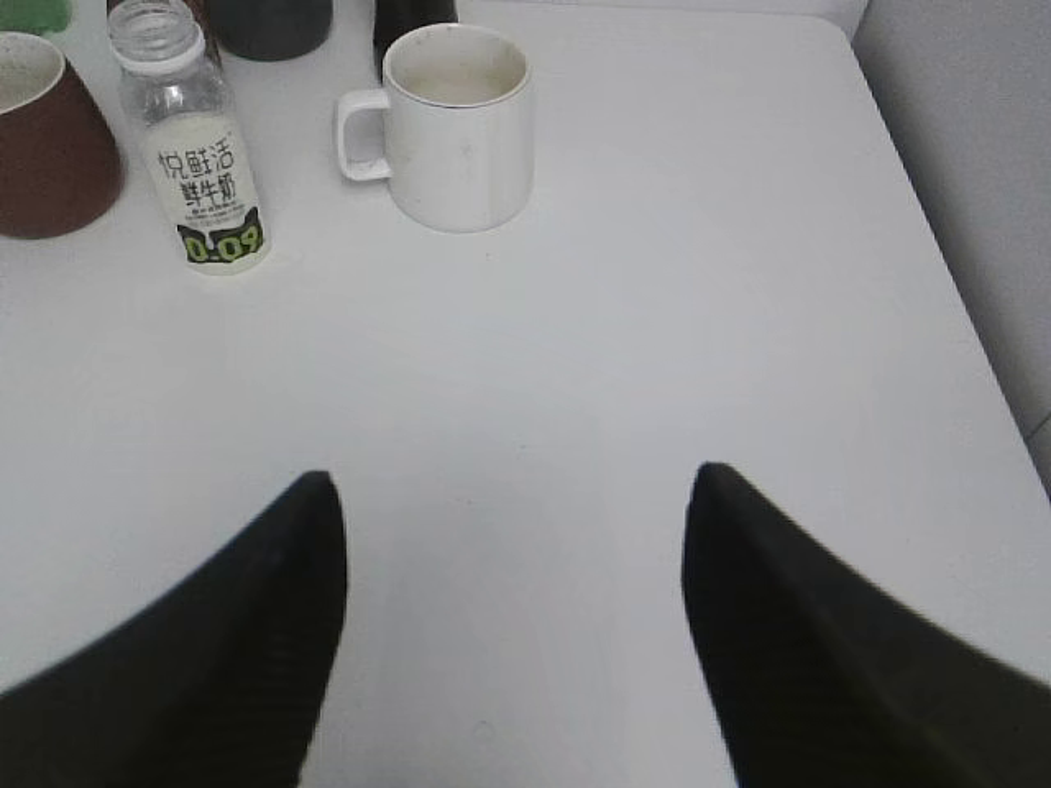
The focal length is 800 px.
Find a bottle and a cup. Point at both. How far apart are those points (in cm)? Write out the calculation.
Bottle: at (176, 97), depth: about 37.3 cm
Cup: at (59, 160), depth: about 43.0 cm
Offset in the image plane: about 8.7 cm
Depth offset = 43.0 - 37.3 = 5.7 cm
Straight-line distance = sqrt(offset in the image plane^2 + depth offset^2) = sqrt(8.7^2 + 5.7^2) = 10.4 cm
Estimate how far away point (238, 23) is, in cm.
55.1
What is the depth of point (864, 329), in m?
0.451
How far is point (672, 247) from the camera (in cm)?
48.2
